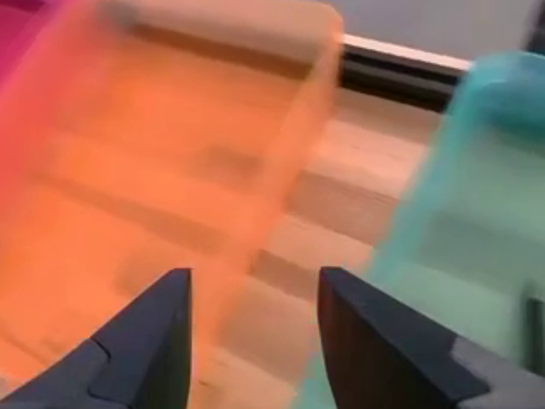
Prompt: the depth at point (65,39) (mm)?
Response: 365 mm.

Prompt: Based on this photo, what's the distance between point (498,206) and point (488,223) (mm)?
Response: 12 mm.

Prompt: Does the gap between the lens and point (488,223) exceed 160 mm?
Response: Yes.

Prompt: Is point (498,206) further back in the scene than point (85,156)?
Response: No.

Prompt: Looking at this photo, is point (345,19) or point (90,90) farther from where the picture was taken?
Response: Point (345,19).

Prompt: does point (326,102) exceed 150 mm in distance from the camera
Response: Yes.

